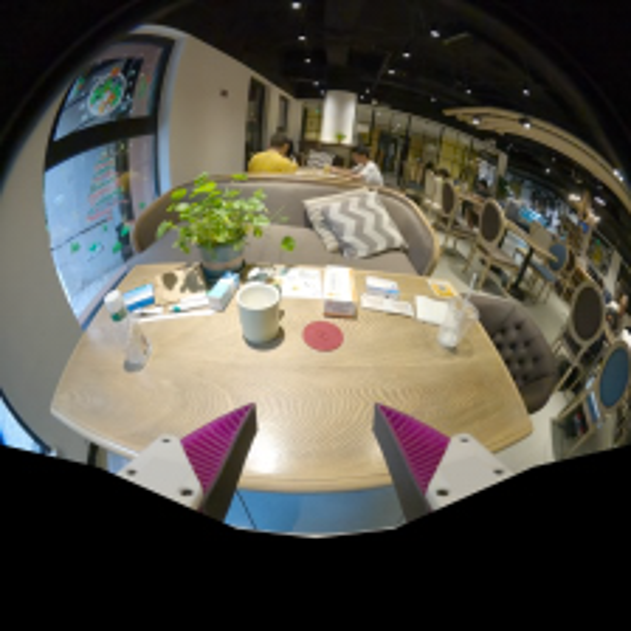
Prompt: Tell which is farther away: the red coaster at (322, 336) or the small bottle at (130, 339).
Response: My answer is the red coaster.

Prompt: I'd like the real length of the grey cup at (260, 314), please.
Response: About 0.128 meters, I think.

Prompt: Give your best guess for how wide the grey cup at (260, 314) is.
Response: Close to 0.075 meters.

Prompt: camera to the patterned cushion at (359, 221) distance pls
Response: 1.306 meters, roughly.

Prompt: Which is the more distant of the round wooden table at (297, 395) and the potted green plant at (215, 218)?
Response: The farther one is the potted green plant.

